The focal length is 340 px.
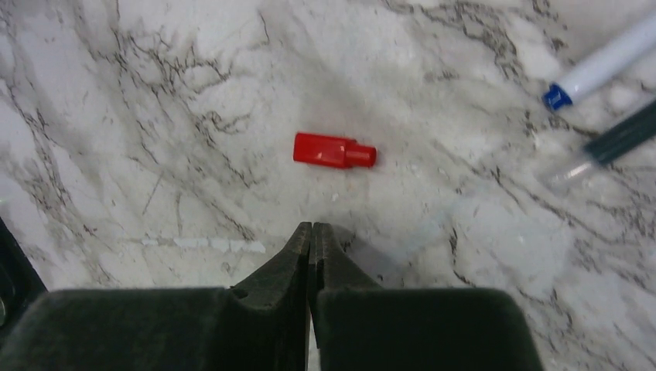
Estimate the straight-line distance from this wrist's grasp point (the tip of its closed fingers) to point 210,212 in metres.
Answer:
0.065

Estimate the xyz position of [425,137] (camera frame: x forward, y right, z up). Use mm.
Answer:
(132, 37, 20)

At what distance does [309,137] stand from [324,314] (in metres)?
0.113

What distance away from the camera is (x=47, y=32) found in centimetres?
22.2

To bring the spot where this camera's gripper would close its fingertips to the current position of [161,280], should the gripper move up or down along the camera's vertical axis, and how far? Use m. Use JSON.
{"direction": "down", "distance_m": 0.037}

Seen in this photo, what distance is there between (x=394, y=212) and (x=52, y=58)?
0.248 meters

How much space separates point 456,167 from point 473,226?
2.3 cm

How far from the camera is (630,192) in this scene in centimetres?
10.8

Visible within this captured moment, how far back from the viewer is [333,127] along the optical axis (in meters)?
0.147

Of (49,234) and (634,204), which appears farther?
(49,234)

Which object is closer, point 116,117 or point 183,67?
point 183,67

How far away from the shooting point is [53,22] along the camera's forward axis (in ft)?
0.718

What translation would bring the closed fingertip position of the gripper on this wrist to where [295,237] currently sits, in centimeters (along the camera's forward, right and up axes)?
(-2.9, -0.6, 0.0)

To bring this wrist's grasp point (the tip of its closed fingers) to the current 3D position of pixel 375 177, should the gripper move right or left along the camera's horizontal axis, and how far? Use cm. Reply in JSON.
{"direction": "right", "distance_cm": 2.6}

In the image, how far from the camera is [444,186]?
0.429 ft

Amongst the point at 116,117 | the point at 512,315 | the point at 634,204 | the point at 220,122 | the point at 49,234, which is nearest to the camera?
the point at 512,315

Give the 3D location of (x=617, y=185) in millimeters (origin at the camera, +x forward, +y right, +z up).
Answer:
(109, 94, 1)

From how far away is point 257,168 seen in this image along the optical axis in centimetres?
16.4

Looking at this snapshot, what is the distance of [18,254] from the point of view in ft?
0.852

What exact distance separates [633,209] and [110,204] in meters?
0.261

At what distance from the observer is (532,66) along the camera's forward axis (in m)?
0.115

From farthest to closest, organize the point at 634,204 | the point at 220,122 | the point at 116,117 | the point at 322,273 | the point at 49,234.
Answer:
the point at 49,234, the point at 116,117, the point at 220,122, the point at 634,204, the point at 322,273

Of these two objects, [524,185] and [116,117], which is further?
[116,117]

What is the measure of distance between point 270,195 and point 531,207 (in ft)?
0.361

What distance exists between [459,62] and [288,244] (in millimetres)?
91

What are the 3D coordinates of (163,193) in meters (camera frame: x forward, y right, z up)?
(0.192, -0.096, -0.003)

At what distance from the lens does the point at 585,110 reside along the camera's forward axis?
4.35 inches
